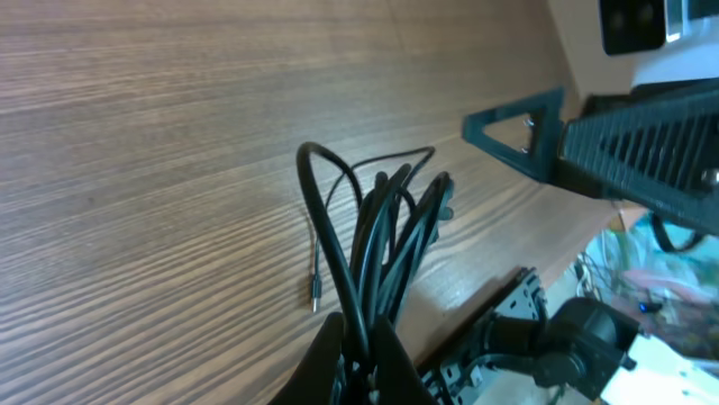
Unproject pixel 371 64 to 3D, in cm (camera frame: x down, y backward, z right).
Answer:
(-16.7, -43.8, 1.3)

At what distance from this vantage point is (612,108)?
15.2cm

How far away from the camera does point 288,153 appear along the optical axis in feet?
1.174

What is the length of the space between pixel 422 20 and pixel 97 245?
468 millimetres

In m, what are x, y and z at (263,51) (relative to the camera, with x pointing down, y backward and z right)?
(-0.151, -0.360, -0.096)

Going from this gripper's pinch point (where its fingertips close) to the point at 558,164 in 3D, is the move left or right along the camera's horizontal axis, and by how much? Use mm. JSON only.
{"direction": "right", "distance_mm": 141}

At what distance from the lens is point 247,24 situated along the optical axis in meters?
0.354

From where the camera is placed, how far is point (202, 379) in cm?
28.5

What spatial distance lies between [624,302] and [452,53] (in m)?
2.266

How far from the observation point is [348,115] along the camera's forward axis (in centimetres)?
40.8

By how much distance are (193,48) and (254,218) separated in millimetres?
160

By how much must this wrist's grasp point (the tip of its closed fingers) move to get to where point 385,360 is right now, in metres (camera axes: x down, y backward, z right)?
(-0.005, 0.028, 0.006)

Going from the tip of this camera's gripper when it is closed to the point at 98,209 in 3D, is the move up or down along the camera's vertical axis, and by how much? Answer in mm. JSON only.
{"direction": "up", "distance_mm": 29}

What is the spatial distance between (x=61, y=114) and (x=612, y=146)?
0.342 meters

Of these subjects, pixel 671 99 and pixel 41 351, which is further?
pixel 41 351

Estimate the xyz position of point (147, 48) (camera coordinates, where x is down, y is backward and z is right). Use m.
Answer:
(-0.128, -0.299, -0.176)

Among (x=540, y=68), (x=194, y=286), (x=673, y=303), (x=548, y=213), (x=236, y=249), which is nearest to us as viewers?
(x=194, y=286)

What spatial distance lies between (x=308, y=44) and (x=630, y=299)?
2465mm

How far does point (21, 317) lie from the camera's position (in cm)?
23.3

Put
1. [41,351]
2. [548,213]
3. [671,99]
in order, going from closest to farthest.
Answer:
[671,99] → [41,351] → [548,213]

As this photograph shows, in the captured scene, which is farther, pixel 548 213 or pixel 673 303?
pixel 673 303

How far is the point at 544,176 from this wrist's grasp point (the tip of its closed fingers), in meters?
0.218

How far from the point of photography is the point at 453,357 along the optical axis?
1.336 feet

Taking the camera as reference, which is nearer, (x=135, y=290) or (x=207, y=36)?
(x=135, y=290)

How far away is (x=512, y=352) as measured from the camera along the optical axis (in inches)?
15.79

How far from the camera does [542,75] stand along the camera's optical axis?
0.680 m

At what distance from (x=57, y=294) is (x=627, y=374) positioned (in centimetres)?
45.5
